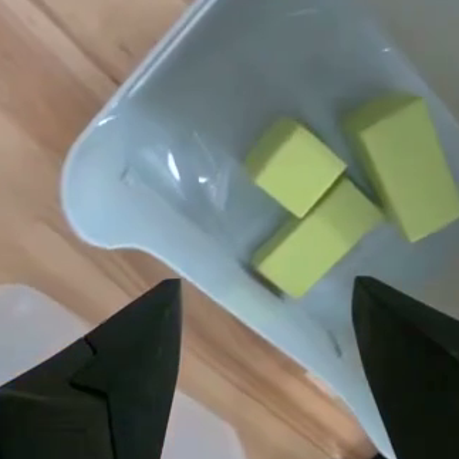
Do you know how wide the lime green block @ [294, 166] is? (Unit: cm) 4 centimeters or so.
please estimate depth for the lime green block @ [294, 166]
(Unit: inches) Its depth is about 8 inches.
